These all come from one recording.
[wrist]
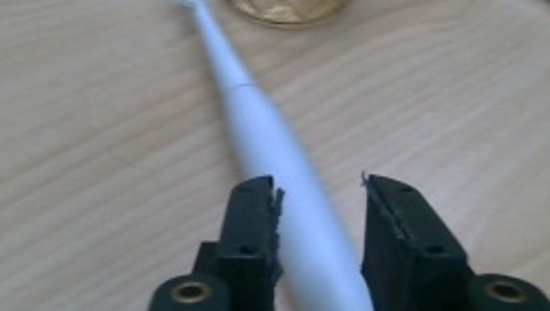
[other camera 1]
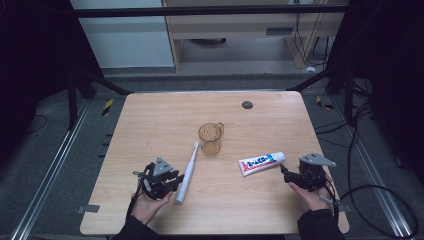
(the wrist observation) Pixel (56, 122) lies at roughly 199 mm from the camera.
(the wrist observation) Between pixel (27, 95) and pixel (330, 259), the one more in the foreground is pixel (330, 259).
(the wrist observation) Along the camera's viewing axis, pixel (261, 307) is 74 mm out.
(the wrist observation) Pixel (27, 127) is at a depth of 198 mm.
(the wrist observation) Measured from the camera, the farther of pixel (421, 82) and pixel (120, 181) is pixel (421, 82).
